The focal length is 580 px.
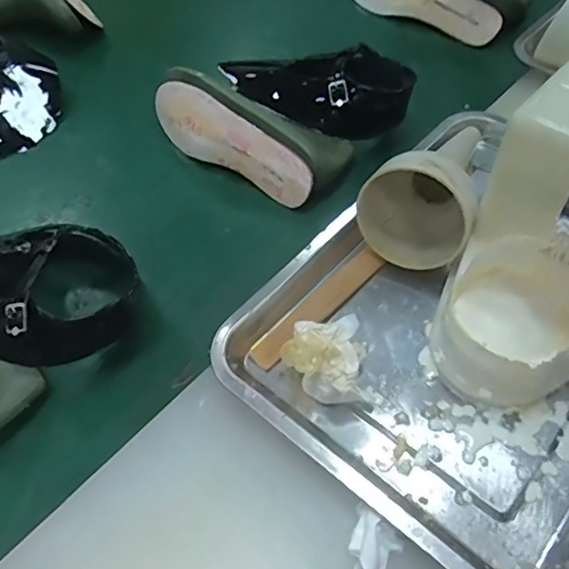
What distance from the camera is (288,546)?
383mm

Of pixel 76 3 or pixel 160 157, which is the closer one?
pixel 160 157

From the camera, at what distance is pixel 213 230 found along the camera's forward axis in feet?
1.984

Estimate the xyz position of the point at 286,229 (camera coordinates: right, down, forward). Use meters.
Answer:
(0.002, -0.057, 0.594)

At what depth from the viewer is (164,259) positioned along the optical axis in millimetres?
588

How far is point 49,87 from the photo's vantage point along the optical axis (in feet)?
2.363

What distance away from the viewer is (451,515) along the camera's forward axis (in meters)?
0.377

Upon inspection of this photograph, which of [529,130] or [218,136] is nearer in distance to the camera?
[529,130]

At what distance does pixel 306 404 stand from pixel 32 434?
0.740ft

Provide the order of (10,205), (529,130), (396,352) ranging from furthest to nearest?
(10,205) → (396,352) → (529,130)

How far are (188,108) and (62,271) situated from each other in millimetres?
225

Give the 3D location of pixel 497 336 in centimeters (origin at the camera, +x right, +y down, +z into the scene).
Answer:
(14.4, 3.5, 39.3)

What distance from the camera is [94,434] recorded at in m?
0.472

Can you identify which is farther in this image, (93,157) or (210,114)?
(93,157)

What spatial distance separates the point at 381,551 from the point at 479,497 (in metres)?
0.076

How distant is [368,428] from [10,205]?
0.475 metres

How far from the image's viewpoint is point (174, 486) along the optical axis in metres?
0.407

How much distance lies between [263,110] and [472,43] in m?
0.350

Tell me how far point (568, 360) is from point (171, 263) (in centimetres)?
36.8

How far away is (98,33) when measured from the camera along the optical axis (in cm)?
82.4

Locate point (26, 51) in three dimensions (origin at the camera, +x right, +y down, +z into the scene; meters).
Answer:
(-0.328, -0.297, 0.738)

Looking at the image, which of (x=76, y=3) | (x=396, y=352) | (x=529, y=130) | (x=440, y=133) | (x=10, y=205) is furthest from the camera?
(x=76, y=3)

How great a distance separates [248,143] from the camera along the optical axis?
0.612m
